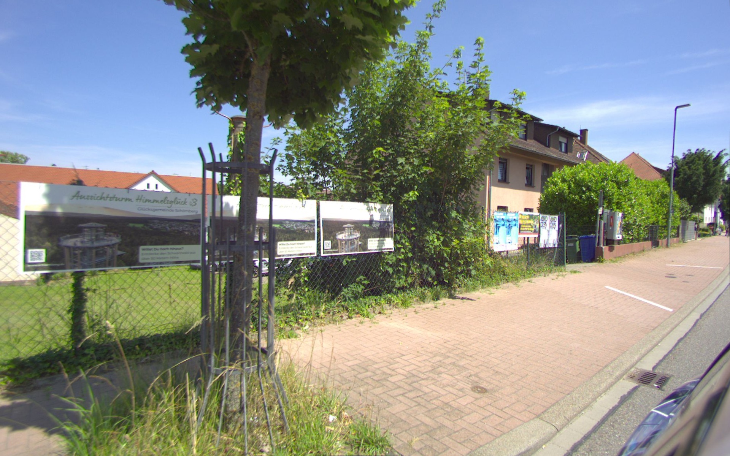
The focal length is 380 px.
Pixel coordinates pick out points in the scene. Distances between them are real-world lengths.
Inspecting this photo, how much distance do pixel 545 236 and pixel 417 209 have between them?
528 cm

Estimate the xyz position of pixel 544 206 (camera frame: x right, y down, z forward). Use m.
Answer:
(8.68, -0.80, 17.78)

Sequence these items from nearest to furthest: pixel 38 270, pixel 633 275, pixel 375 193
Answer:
pixel 38 270 < pixel 375 193 < pixel 633 275

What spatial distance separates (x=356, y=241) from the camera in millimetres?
5363

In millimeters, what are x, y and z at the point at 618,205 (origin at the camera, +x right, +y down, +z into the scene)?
(10659, -728, 15563)

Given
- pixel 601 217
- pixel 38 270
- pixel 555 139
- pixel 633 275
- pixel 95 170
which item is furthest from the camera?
pixel 95 170

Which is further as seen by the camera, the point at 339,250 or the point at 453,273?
the point at 453,273

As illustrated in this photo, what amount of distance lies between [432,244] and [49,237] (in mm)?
5030

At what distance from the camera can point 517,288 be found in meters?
7.73

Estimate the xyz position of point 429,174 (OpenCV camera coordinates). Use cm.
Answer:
(127, -86, 691)

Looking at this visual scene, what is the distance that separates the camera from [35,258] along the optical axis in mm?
3025

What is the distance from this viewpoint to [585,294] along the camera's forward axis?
7450 millimetres

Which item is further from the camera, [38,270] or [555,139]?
[555,139]

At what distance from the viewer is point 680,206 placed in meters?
26.9

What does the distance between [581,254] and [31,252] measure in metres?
17.6

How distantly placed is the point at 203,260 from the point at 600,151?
45.6 m

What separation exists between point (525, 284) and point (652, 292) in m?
2.65

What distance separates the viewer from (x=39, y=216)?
305 cm

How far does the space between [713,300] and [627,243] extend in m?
9.65

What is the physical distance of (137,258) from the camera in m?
3.49

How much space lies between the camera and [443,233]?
6959 millimetres

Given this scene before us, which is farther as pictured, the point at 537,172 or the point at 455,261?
the point at 537,172

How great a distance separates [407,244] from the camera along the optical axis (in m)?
6.29
